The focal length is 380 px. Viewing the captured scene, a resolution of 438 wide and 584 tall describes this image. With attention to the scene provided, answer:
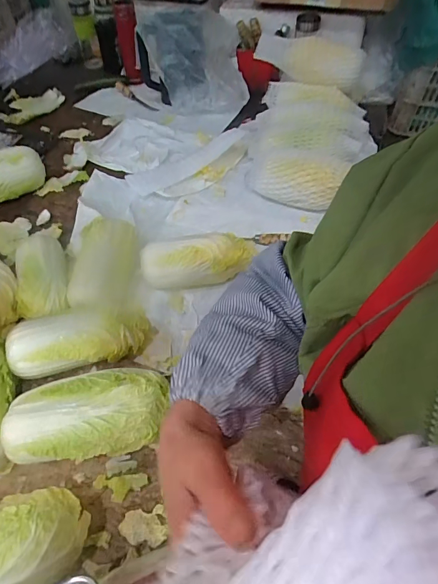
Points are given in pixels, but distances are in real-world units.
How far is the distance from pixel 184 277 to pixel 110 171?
0.44 meters

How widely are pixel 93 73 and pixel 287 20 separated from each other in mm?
788

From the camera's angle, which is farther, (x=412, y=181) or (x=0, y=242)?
(x=0, y=242)

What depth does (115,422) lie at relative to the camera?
446 millimetres

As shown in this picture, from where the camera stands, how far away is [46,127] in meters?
1.03

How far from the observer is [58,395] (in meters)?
0.46

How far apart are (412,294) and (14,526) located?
1.374 feet

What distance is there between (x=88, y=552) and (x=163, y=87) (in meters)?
1.11

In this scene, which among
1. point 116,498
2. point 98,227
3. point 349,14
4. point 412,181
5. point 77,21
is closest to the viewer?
point 412,181

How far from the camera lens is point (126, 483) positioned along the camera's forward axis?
46.8 centimetres

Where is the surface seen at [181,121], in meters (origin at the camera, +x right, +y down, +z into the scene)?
(-0.106, -0.483, 1.067)

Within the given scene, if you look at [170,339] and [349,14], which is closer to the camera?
[170,339]

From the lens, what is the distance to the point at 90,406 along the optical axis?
1.477ft

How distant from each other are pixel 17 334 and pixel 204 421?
35.1 centimetres

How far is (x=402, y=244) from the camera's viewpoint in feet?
0.76

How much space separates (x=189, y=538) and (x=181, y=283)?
0.49 m

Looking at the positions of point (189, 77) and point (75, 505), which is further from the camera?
point (189, 77)

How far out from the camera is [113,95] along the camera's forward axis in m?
1.17

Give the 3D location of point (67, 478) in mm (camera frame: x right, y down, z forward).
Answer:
(-192, 237, 476)

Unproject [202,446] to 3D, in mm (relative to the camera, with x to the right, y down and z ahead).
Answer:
(-10, 97, 237)

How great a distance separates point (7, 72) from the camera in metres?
1.34

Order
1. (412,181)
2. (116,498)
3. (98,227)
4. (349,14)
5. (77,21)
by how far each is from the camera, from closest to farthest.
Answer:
1. (412,181)
2. (116,498)
3. (98,227)
4. (349,14)
5. (77,21)

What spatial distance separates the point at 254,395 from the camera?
320mm
